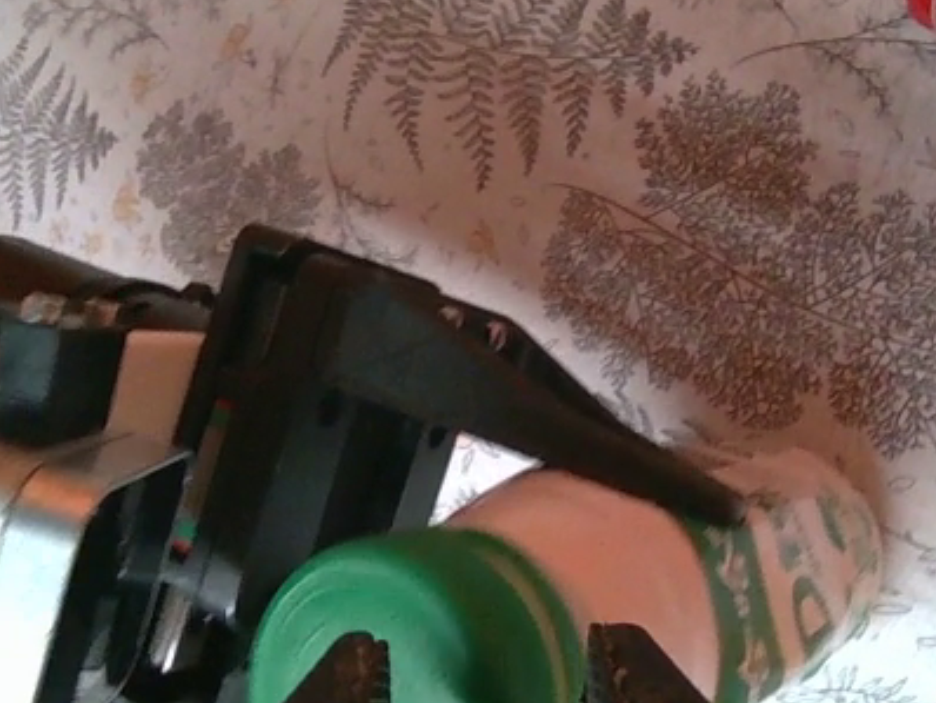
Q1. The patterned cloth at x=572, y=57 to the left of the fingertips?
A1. No.

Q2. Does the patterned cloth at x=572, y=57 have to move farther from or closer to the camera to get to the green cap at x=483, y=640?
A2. Closer.

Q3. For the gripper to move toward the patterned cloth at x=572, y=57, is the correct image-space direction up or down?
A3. Up.

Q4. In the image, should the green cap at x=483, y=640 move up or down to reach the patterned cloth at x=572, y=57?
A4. Up.

